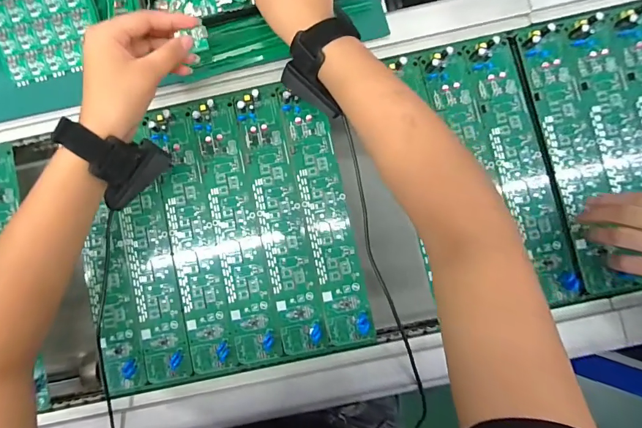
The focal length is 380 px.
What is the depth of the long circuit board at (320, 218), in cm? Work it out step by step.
Opposite edges: (302, 101), (355, 344)
Physical size ≈ 25.7 cm
Size in pixels = √((355 - 302)² + (344 - 101)²) = 249 px
Distance from the camera = focal length · physical size / size in pixels = 380 · 25.7 / 249 = 39.2 cm
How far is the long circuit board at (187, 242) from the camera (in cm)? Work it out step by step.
Opposite edges: (167, 110), (217, 370)
Physical size ≈ 27.7 cm
Size in pixels = √((217 - 167)² + (370 - 110)²) = 265 px
Distance from the camera = focal length · physical size / size in pixels = 380 · 27.7 / 265 = 39.7 cm
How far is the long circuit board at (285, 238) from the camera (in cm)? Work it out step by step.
Opposite edges: (255, 89), (306, 354)
Physical size ≈ 28.0 cm
Size in pixels = √((306 - 255)² + (354 - 89)²) = 270 px
Distance from the camera = focal length · physical size / size in pixels = 380 · 28.0 / 270 = 39.4 cm
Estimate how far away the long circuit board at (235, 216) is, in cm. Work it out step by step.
Opposite edges: (203, 102), (259, 363)
Physical size ≈ 27.9 cm
Size in pixels = √((259 - 203)² + (363 - 102)²) = 267 px
Distance from the camera = focal length · physical size / size in pixels = 380 · 27.9 / 267 = 39.7 cm
